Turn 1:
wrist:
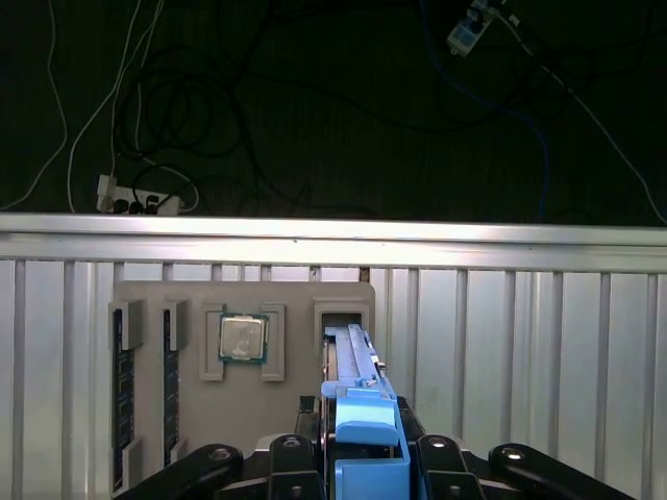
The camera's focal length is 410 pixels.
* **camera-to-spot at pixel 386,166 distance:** 115.4 cm
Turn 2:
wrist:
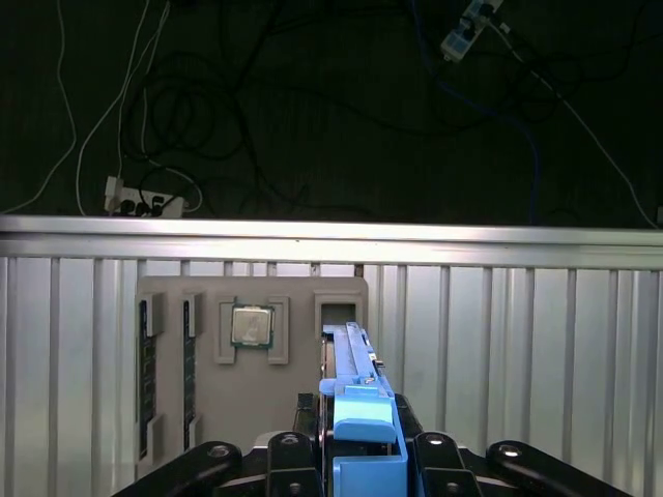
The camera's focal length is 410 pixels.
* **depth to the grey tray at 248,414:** 36.6 cm
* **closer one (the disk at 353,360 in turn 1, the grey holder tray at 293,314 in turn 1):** The disk
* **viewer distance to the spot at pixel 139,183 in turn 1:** 115.4 cm
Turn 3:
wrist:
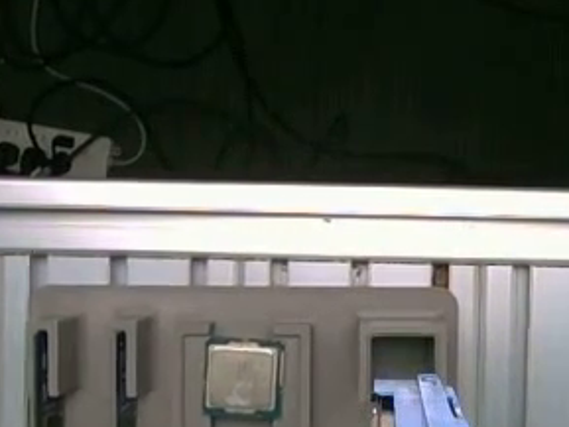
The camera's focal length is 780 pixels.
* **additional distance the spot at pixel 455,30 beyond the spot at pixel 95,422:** 81.2 cm
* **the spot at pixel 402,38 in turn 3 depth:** 120.7 cm
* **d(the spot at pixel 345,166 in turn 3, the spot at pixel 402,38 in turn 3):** 21.8 cm
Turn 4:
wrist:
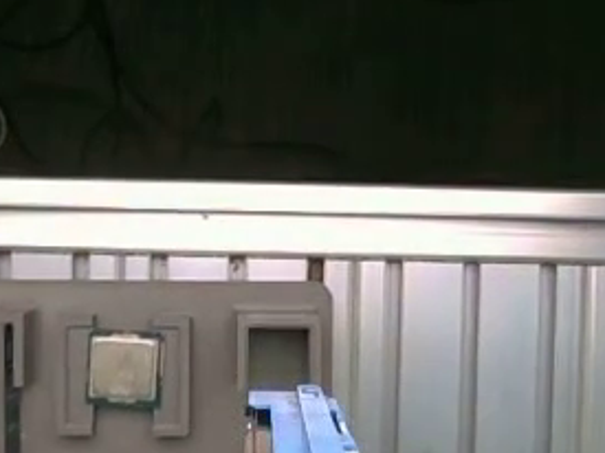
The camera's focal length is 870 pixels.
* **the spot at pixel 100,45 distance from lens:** 125.9 cm
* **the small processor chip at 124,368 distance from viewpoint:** 41.7 cm
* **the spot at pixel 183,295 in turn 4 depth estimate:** 43.0 cm
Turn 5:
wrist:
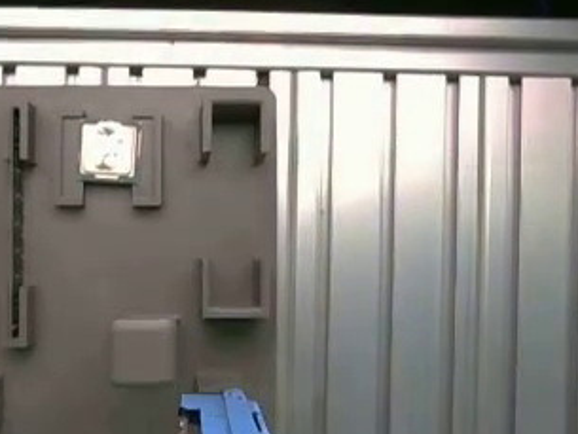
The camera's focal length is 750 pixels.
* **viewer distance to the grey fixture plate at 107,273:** 44.6 cm
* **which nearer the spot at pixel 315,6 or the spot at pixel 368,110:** The spot at pixel 368,110
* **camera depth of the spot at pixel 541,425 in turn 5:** 48.9 cm
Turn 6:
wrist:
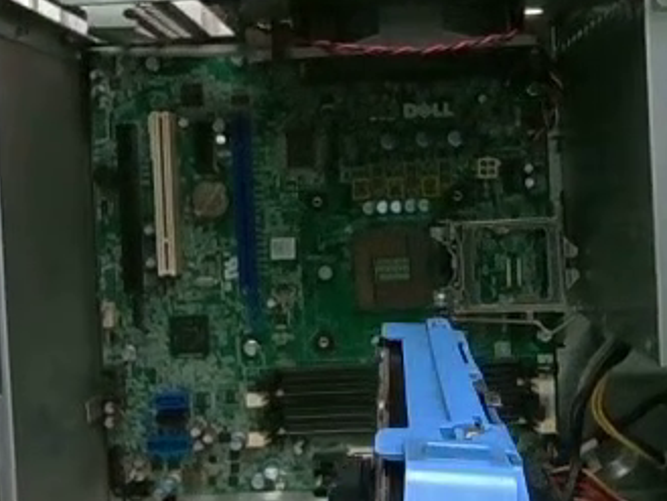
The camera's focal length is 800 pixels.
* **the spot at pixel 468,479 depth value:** 12.3 cm
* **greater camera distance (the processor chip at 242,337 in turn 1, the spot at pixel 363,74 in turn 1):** The spot at pixel 363,74 in turn 1
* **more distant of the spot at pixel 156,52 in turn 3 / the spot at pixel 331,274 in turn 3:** The spot at pixel 156,52 in turn 3
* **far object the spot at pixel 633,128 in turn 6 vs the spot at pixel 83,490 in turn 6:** The spot at pixel 83,490 in turn 6
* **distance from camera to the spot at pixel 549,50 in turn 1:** 114.9 cm
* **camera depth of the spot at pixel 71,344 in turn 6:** 40.5 cm
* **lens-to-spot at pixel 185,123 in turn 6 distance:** 41.8 cm
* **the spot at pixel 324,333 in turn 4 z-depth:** 43.9 cm
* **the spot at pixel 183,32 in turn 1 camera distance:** 114.1 cm
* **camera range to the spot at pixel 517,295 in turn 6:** 42.0 cm
